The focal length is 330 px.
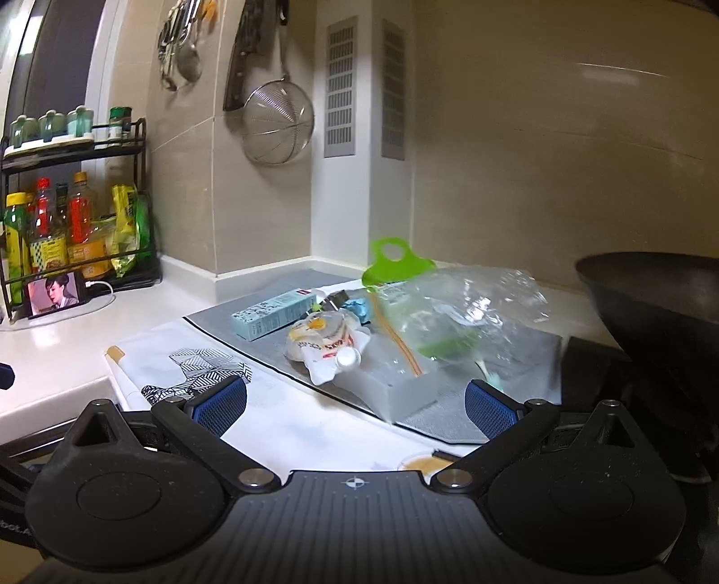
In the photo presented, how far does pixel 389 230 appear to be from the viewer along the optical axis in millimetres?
633

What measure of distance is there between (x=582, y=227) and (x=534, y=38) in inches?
14.18

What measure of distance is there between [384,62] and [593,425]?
0.652 meters

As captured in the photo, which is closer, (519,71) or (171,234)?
(519,71)

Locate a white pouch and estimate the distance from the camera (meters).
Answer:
(324, 346), 0.290 meters

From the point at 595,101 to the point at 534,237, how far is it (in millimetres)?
279

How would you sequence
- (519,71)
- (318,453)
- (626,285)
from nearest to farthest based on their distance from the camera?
(318,453), (626,285), (519,71)

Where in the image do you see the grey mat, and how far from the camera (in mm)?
(217,320), 445 mm

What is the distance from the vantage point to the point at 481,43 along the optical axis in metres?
0.467

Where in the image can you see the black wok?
(651, 296)

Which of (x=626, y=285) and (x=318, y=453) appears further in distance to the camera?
(x=626, y=285)

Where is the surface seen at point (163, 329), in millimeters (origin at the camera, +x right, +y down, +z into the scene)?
(-277, 35, 408)

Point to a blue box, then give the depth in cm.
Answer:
[274,311], 44.0 cm

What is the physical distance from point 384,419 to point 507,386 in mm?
128

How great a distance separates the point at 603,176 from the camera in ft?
1.380

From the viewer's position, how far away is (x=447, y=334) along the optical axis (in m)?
0.327

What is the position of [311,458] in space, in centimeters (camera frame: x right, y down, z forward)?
(-3.7, 11.0, 21.9)

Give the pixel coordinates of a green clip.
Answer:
(396, 260)

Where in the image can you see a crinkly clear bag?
[454,314]

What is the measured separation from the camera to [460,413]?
10.70 inches

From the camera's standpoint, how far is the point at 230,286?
54.1 centimetres

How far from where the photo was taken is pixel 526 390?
0.287 meters

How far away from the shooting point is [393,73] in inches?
20.99
